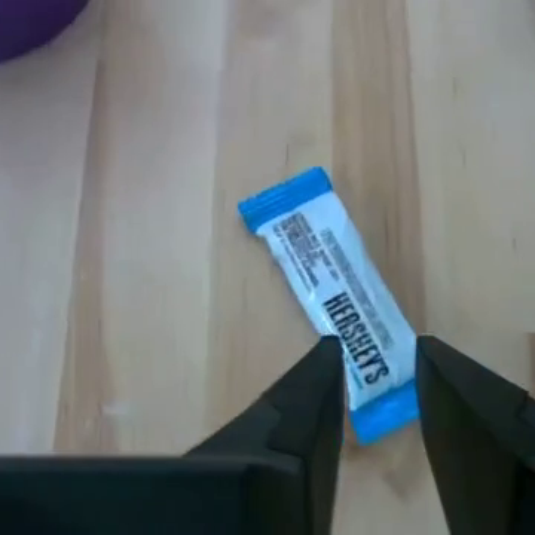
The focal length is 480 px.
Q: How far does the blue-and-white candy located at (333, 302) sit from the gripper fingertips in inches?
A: around 2 inches
